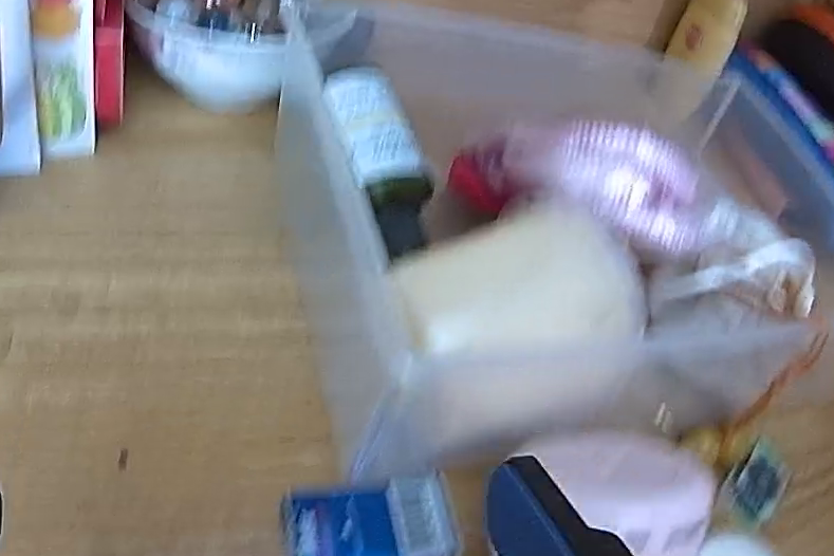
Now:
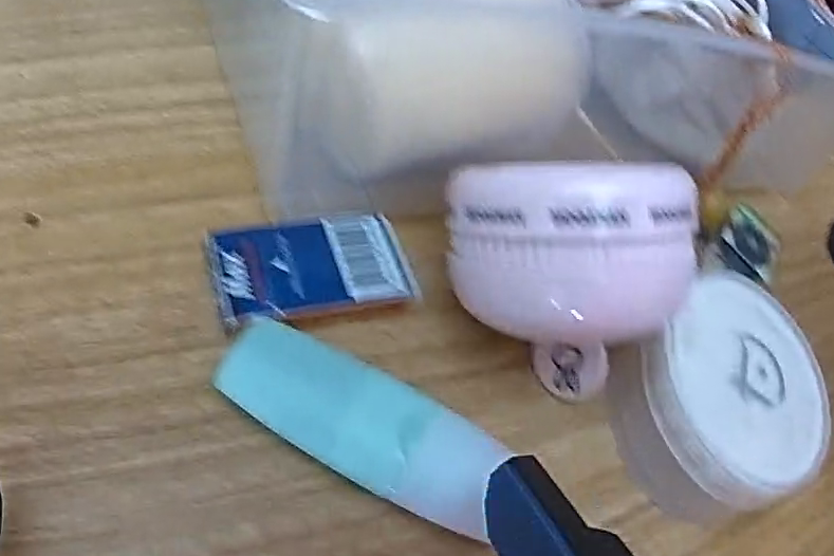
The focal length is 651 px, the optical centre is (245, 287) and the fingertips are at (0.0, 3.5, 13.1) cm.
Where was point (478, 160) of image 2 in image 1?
[535, 433]
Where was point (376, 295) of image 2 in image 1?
out of view
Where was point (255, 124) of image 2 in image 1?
[329, 369]
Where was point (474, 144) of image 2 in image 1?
[530, 422]
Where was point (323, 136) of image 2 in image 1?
[399, 418]
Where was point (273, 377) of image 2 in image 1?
out of view
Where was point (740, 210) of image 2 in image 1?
[760, 445]
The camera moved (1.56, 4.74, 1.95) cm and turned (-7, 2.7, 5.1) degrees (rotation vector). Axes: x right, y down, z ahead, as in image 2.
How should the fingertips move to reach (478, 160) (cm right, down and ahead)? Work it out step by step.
Same point in image 1: (535, 433)
Lens distortion: too large to triangulate
Depth by eye ≈ 16.2 cm
Right of the camera ≈ 6.2 cm
Down from the camera ≈ -3.4 cm
From the fingertips = (right, down, depth) - fingertips = (6.2, -3.4, 16.2) - (0.0, 3.5, 13.1) = (6.2, -6.9, 3.1) cm
Would the fingertips close on that exact spot? no
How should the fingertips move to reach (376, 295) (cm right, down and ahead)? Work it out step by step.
Same point in image 1: out of view, so can't triangulate
Depth by eye ≈ 15.4 cm
Right of the camera = (x - centre x) · depth / focal length = (376 - 245) · 15.4 / 651 = 3.1 cm
Down from the camera = (y - centre y) · depth / focal length = (295 - 287) · 15.4 / 651 = 0.2 cm
From the fingertips = (right, down, depth) - fingertips = (3.1, 0.2, 15.4) - (0.0, 3.5, 13.1) = (3.1, -3.3, 2.3) cm
Would the fingertips close on that exact spot? no
